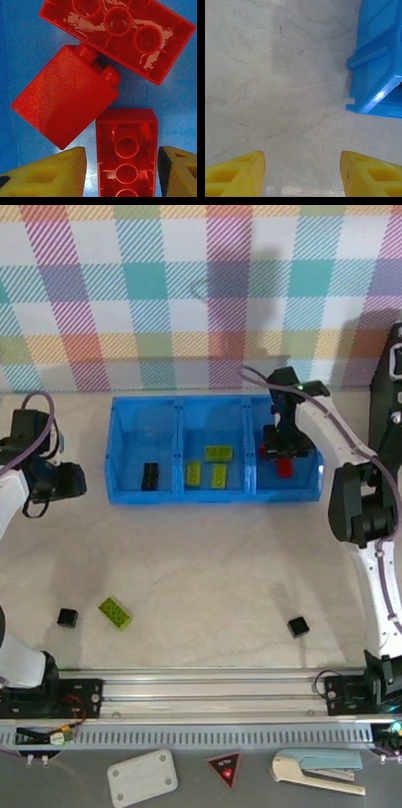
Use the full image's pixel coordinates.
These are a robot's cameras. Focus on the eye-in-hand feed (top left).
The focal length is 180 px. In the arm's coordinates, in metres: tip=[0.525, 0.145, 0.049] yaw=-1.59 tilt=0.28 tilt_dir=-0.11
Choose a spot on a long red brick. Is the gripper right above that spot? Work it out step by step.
Long red brick: pixel (117, 26)
Where the gripper would land: (122, 154)
Gap right in the image ≈ -0.001 m
Gap up in the image ≈ 0.064 m
Image right, in the arm's axes = (cos(yaw), sin(yaw)) = (cos(-1.59), sin(-1.59)) = (-0.019, -1.000)
Image up, in the arm's axes = (-sin(yaw), cos(yaw)) = (1.000, -0.019)
Move = gap right * image right + gap up * image up = -0.001 * (-0.019, -1.000) + 0.064 * (1.000, -0.019) = (0.064, 0.000) m
New position = tip + move = (0.525, 0.145) + (0.064, 0.000) = (0.589, 0.145) m
Length of the move = sqrt(0.064^2 + 0.000^2) = 0.064 m
Lined up (within 0.02 m)? 0.064 >= 0.02, so no
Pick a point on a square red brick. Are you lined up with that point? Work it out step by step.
Square red brick: pixel (63, 98)
Where the gripper would land: (122, 154)
Gap right in the image ≈ -0.026 m
Gap up in the image ≈ 0.032 m
Image right, in the arm's axes = (cos(yaw), sin(yaw)) = (cos(-1.59), sin(-1.59)) = (-0.019, -1.000)
Image up, in the arm's axes = (-sin(yaw), cos(yaw)) = (1.000, -0.019)
Move = gap right * image right + gap up * image up = -0.026 * (-0.019, -1.000) + 0.032 * (1.000, -0.019) = (0.032, 0.025) m
New position = tip + move = (0.525, 0.145) + (0.032, 0.025) = (0.557, 0.170) m
Length of the move = sqrt(0.032^2 + 0.025^2) = 0.041 m
Lined up (within 0.02 m)? 0.041 >= 0.02, so no
